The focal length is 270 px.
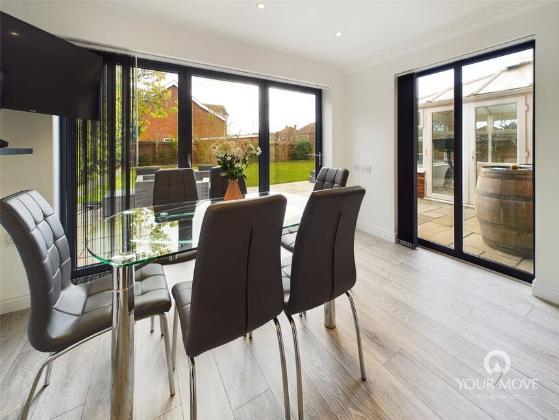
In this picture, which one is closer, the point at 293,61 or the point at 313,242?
the point at 313,242

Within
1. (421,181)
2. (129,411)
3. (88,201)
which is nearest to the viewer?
(129,411)

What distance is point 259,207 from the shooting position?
1027mm

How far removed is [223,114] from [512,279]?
3704 mm

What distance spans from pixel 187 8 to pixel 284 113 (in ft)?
6.20

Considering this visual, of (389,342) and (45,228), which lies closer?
(45,228)

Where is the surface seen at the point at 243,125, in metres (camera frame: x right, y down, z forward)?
(-0.50, -1.16, 3.78)

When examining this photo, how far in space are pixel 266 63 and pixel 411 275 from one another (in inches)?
121

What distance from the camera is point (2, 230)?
7.14 ft

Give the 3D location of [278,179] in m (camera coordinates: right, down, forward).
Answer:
(-0.02, -0.46, 4.16)

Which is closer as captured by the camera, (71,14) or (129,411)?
(129,411)

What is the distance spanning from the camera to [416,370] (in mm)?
1576

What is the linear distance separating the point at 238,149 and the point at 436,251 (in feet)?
9.41

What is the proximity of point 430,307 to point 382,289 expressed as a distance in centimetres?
41

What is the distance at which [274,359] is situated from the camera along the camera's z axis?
1688 millimetres

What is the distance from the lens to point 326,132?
4477 mm

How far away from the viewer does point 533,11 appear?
2334 mm

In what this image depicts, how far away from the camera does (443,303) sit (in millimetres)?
2285

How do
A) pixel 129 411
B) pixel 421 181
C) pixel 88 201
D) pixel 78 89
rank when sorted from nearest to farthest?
1. pixel 129 411
2. pixel 78 89
3. pixel 88 201
4. pixel 421 181

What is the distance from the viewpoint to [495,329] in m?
1.93

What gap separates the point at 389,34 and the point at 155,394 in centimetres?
393

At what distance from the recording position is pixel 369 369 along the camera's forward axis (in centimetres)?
159

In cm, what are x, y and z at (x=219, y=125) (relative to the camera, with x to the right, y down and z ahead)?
(-79, -111, 359)
